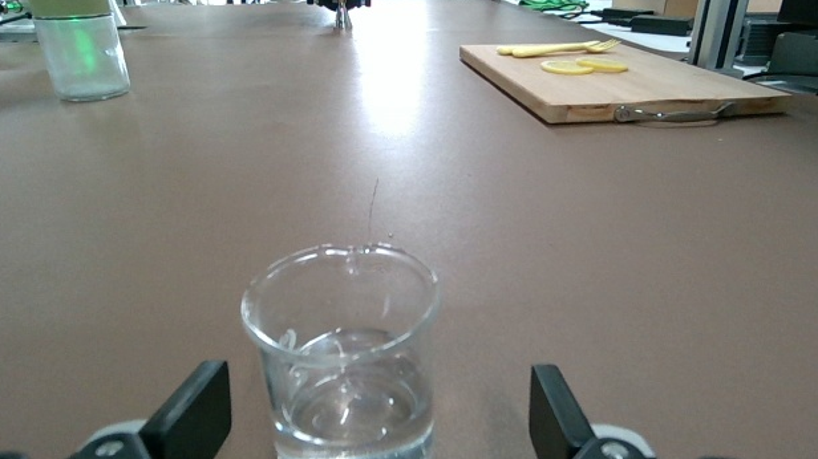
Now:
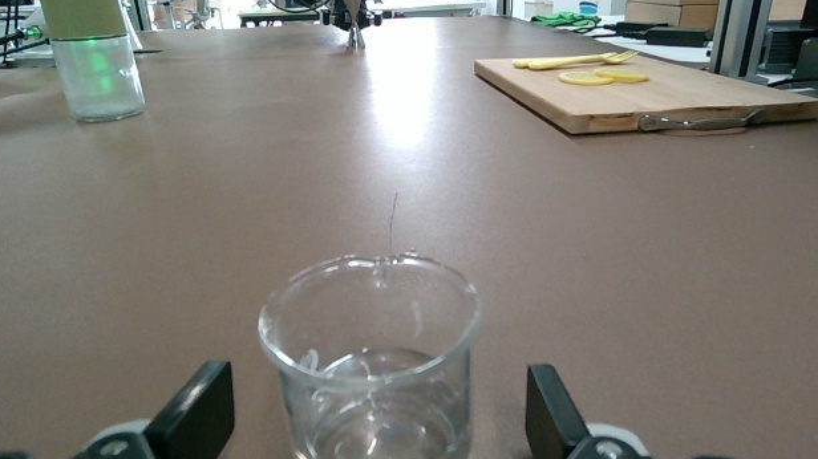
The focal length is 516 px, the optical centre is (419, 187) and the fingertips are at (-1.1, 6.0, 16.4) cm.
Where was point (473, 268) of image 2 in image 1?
[446, 254]
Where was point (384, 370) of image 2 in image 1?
[354, 348]
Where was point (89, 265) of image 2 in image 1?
[79, 247]
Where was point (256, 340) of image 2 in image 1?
[239, 321]
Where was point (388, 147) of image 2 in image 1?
[371, 133]
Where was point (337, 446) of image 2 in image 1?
[315, 417]
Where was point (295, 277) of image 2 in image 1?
[274, 265]
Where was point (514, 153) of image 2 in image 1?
[493, 141]
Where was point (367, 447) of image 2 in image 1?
[340, 416]
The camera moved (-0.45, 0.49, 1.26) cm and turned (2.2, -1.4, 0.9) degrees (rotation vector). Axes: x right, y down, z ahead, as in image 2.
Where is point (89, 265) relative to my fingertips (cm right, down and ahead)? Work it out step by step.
Same point in image 1: (79, 247)
Lens distortion: small
Corrected for the turn = (79, 247) rotated by (-2.2, 1.4, -0.9) degrees = (96, 271)
Shift in x = 96 − 89 = 7 px, too small to triangulate
Depth ≈ 25.1 cm
Right of the camera ≈ -16.2 cm
Down from the camera ≈ 3.9 cm
From the fingertips = (right, down, depth) − fingertips = (-16.2, 3.9, 25.1) − (-1.1, 6.0, 16.4) = (-15.1, -2.1, 8.7) cm
Is that point where the fingertips would close? no
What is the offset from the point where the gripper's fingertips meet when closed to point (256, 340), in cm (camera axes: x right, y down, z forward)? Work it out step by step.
Same point in image 1: (239, 321)
Lens distortion: small
Corrected for the turn = (239, 321) rotated by (-2.2, 1.4, -0.9) degrees = (253, 344)
Shift in y = 344 − 340 = 4 px, too small to triangulate
Depth ≈ 19.5 cm
Right of the camera = (x − centre x) × depth / focal length = (256 − 419) × 19.5 / 516 = -6.2 cm
Down from the camera = (y − centre y) × depth / focal length = (340 − 187) × 19.5 / 516 = 5.8 cm
From the fingertips = (right, down, depth) − fingertips = (-6.2, 5.8, 19.5) − (-1.1, 6.0, 16.4) = (-5.1, -0.2, 3.1) cm
Is that point where the fingertips would close? no
